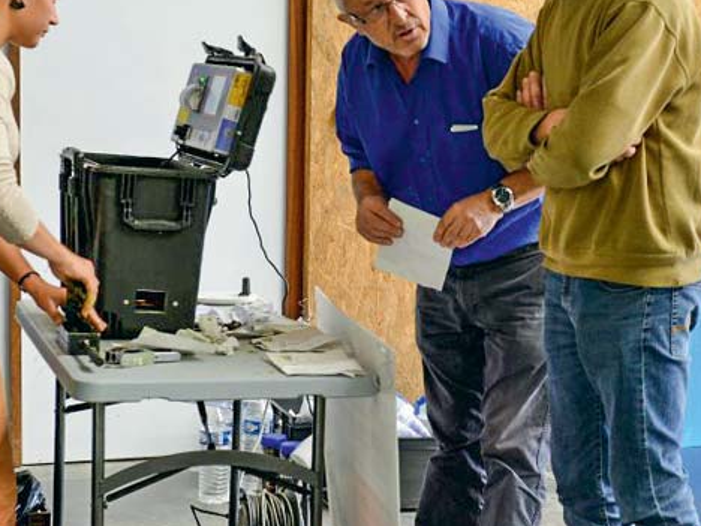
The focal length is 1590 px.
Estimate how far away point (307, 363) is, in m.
2.992
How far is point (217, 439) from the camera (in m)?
4.809
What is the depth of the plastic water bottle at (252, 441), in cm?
503.9
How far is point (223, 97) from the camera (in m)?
3.205
